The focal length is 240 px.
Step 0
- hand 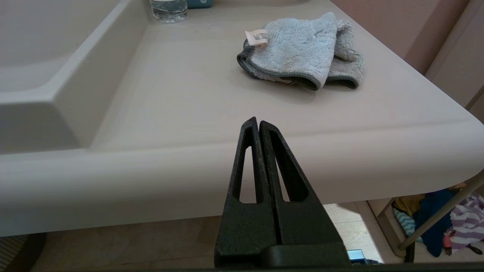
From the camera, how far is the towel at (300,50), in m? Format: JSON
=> {"answer_m": 0.265}
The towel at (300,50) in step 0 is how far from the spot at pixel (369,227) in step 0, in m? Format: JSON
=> {"answer_m": 0.997}
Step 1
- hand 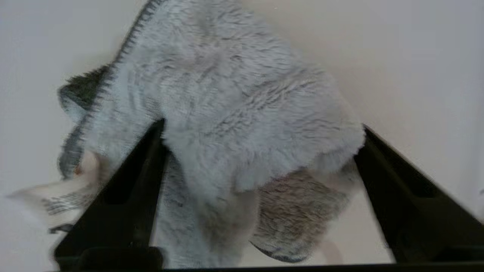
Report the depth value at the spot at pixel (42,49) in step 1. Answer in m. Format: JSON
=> {"answer_m": 0.126}
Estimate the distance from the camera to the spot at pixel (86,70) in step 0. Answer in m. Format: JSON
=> {"answer_m": 0.228}
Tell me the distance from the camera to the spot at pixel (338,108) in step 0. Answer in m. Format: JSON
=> {"answer_m": 0.256}
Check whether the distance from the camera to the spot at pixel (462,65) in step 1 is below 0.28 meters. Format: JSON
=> {"answer": true}
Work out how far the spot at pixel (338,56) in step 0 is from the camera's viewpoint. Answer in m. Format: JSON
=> {"answer_m": 0.312}
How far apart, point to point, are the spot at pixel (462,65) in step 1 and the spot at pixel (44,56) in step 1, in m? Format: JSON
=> {"answer_m": 0.211}
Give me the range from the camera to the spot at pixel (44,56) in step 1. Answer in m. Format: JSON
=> {"answer_m": 0.126}
